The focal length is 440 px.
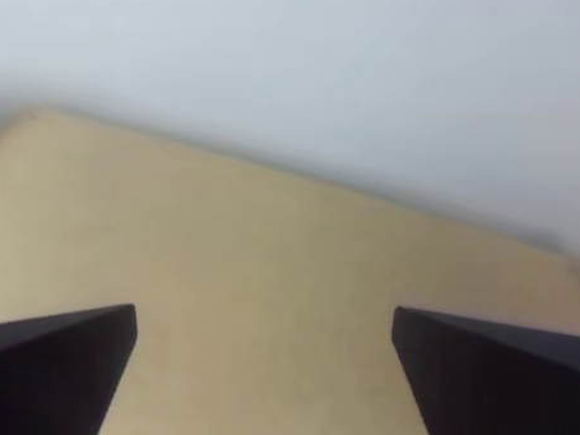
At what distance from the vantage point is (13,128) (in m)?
0.454

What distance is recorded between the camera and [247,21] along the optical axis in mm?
626

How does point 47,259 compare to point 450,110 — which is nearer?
point 47,259

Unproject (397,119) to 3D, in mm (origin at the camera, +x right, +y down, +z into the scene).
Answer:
(183, -166, 721)

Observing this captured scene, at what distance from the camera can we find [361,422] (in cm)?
31.0

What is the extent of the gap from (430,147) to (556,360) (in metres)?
0.741

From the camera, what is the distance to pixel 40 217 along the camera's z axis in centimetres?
36.2

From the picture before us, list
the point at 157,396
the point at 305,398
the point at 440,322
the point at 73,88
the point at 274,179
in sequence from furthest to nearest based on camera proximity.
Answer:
1. the point at 73,88
2. the point at 274,179
3. the point at 305,398
4. the point at 157,396
5. the point at 440,322

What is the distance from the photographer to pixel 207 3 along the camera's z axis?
1.998 feet

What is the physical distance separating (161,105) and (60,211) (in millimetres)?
372

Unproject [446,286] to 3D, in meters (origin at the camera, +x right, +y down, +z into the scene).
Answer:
(0.186, 0.082, 0.495)

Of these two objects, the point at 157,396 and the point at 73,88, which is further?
the point at 73,88

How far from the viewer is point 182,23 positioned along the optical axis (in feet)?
2.054

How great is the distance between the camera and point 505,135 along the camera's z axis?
73.6 cm

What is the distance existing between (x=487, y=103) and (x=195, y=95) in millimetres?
503

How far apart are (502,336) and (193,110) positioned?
0.697 meters

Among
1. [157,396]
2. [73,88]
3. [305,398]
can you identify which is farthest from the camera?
[73,88]

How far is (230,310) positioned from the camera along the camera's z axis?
1.185ft

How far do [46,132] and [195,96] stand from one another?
28.2 cm

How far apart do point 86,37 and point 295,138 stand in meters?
0.397

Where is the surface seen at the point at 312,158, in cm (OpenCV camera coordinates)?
(4.0, -10.2, 76.3)

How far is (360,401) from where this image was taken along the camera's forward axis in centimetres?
32.8

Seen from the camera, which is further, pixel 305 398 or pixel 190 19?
pixel 190 19
